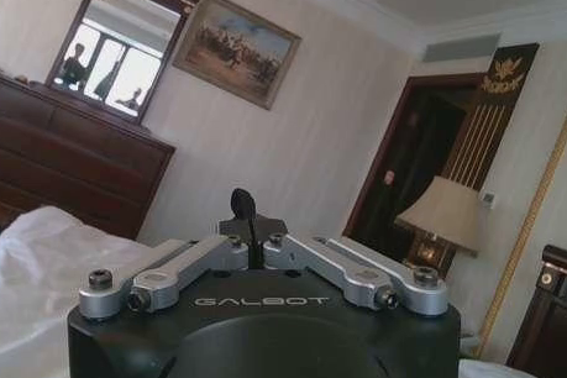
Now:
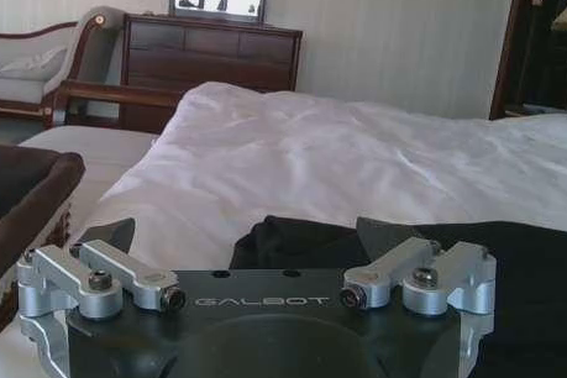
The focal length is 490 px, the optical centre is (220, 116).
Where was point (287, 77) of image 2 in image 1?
[147, 188]
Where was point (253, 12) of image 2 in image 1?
[134, 110]
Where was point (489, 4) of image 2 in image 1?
[349, 170]
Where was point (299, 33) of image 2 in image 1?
[171, 150]
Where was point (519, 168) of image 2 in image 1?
out of view
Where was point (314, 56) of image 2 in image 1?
[181, 170]
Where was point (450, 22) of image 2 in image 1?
[312, 176]
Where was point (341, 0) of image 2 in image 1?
[222, 125]
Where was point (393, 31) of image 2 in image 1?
[261, 169]
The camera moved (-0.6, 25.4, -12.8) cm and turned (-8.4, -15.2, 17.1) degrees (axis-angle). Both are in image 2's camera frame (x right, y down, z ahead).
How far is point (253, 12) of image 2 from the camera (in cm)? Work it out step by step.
Match in image 1: (134, 110)
Lens distortion: small
With the camera's turn undone = (134, 110) rotated by (8.4, 15.2, -17.1) degrees = (254, 45)
Parallax in y = 45 - 12 = 33 px
Pixels from centre = 45 - 116 = -71 px
Depth = (focal length * move down - pixels from centre * move ahead) / parallax = (490 * 25.4 - (-71) * (-12.8)) / 33 = (12446 - 908.8) / 33 = 11537.2 / 33 = 349.6 cm
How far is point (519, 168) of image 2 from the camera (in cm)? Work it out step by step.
Match in image 1: out of view, so can't triangulate
Depth by eye ~ 92.7 cm
